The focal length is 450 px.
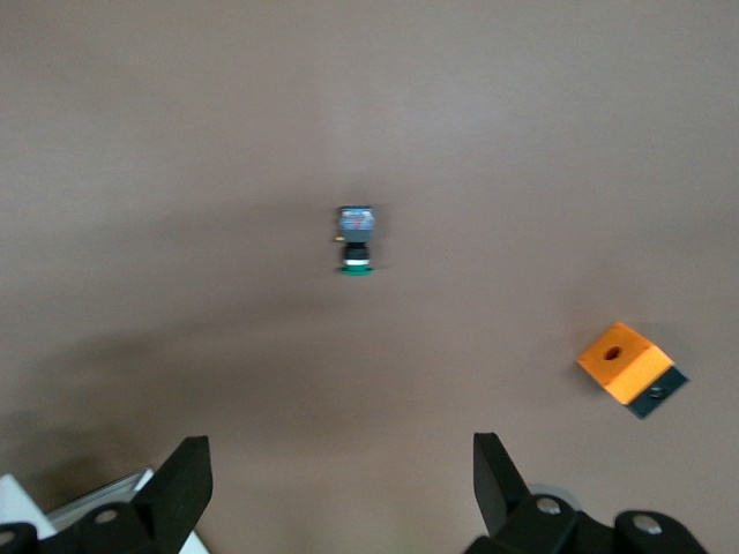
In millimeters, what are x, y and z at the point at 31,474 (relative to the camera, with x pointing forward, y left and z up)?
(612, 470, -271)

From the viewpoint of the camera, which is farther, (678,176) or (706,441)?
(706,441)

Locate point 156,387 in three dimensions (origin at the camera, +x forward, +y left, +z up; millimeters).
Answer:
(578, 281, -141)

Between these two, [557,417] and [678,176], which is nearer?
[678,176]

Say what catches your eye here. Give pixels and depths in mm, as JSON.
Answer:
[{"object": "orange block", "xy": [631, 367], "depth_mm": 494}]

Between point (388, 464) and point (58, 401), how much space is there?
0.45 meters

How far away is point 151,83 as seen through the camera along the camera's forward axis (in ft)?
1.58

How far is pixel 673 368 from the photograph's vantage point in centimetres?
49.2

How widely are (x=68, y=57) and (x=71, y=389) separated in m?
0.40

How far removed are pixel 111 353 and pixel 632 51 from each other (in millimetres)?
705

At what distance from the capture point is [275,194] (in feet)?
1.68

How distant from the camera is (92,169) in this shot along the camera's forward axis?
504mm

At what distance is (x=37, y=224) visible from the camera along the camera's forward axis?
1.709 feet

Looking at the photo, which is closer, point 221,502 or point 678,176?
point 678,176

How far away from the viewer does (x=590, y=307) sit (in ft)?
1.81

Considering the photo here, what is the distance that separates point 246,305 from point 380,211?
7.87 inches

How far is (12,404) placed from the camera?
0.58m

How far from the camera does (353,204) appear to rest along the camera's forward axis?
516mm
